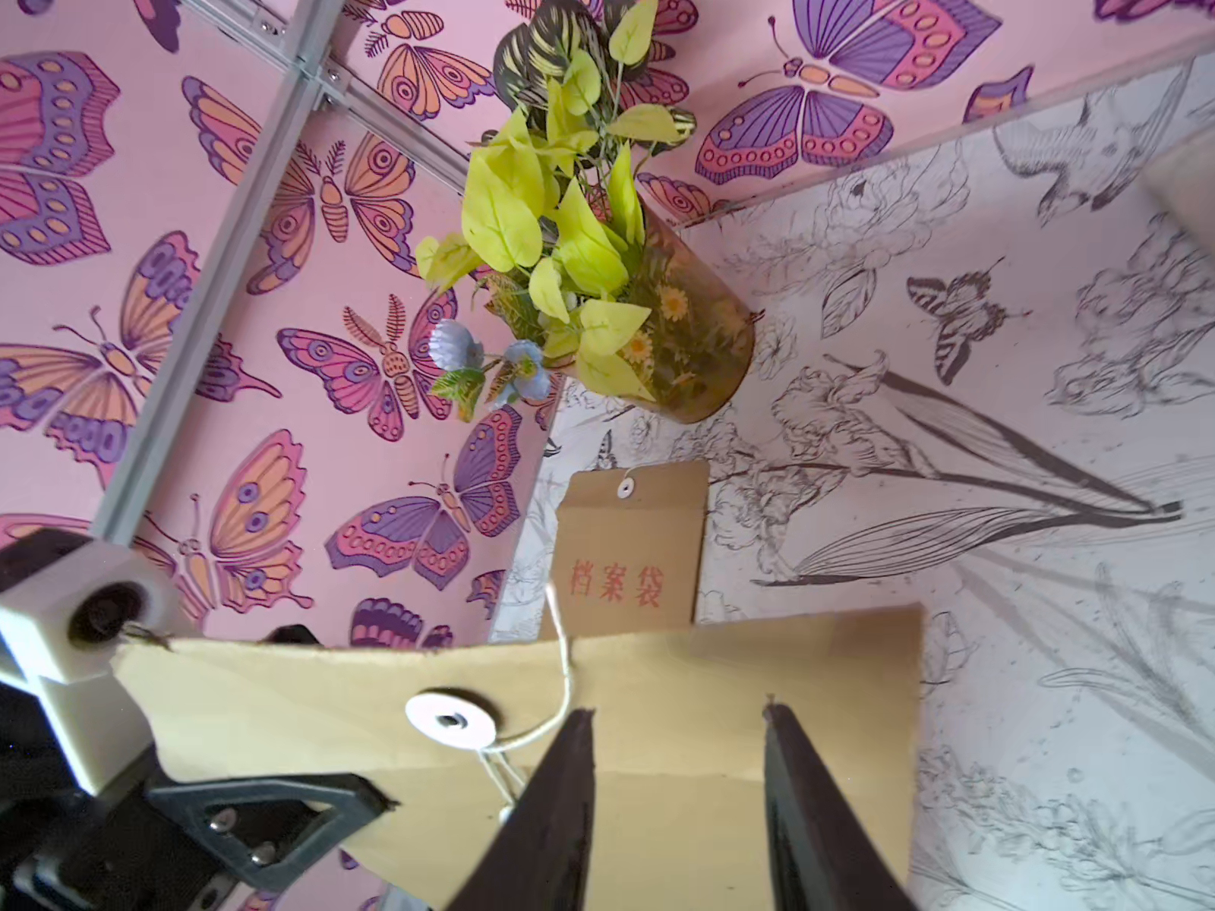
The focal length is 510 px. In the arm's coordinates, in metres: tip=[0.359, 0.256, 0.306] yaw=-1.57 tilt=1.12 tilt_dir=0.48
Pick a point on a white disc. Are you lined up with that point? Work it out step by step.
White disc: pixel (443, 716)
Going straight down, the gripper lands at: (1040, 727)
Error right in the picture ≈ -0.078 m
Error up in the picture ≈ 0.003 m
Picture right, in the arm's axes = (cos(yaw), sin(yaw)) = (cos(-1.57), sin(-1.57)) = (0.001, -1.000)
Picture up, in the arm's axes = (-sin(yaw), cos(yaw)) = (1.000, 0.001)
Move = error right · picture right + error up · picture up = -0.078 · (0.001, -1.000) + 0.003 · (1.000, 0.001) = (0.003, 0.078) m
Target = tip + move = (0.359, 0.256) + (0.003, 0.078) = (0.362, 0.334) m
Distance to move = √(0.003² + 0.078²) = 0.078 m
Lined up (within 0.02 m)? 0.078 ≥ 0.02, so no
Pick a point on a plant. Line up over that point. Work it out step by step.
Plant: pixel (564, 216)
Going straight down, the gripper lands at: (1040, 727)
Error right in the picture ≈ -0.189 m
Error up in the picture ≈ 0.329 m
Picture right, in the arm's axes = (cos(yaw), sin(yaw)) = (cos(-1.57), sin(-1.57)) = (0.001, -1.000)
Picture up, in the arm's axes = (-sin(yaw), cos(yaw)) = (1.000, 0.001)
Move = error right · picture right + error up · picture up = -0.189 · (0.001, -1.000) + 0.329 · (1.000, 0.001) = (0.329, 0.189) m
Target = tip + move = (0.359, 0.256) + (0.329, 0.189) = (0.688, 0.445) m
Distance to move = √(0.329² + 0.189²) = 0.379 m
Lined up to begin with (within 0.02 m)? 0.379 ≥ 0.02, so no
